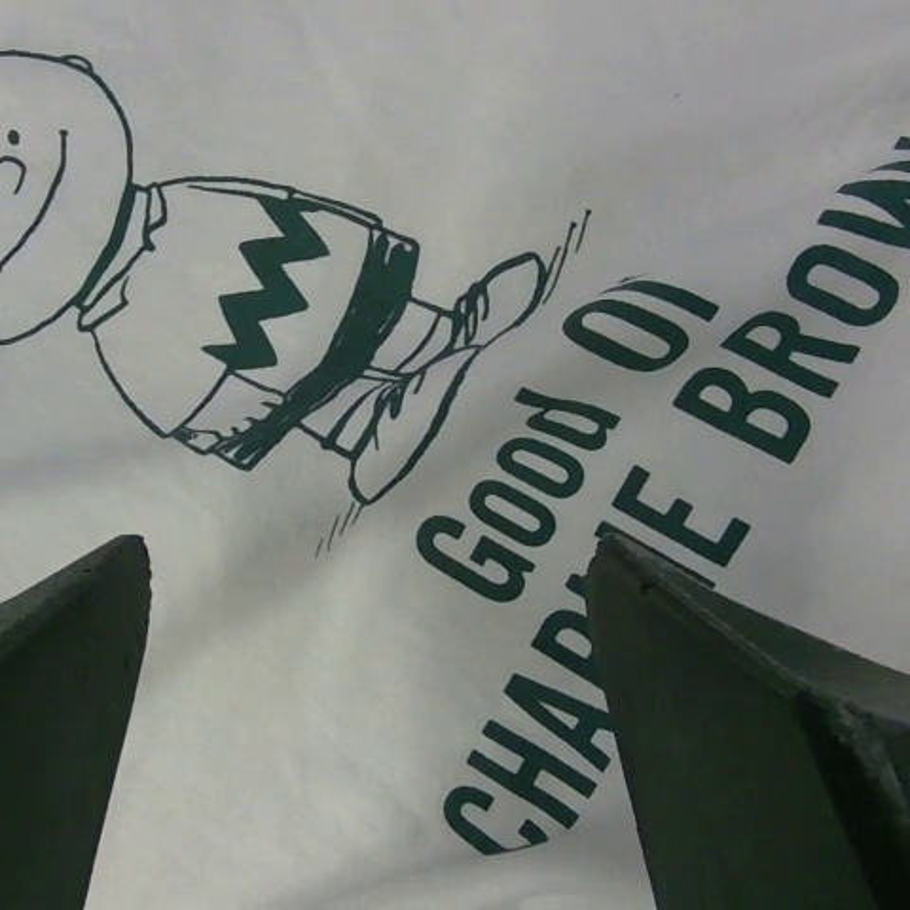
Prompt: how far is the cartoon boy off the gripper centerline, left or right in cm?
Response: 3.9 to the left

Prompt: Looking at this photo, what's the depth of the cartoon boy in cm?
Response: 23.2

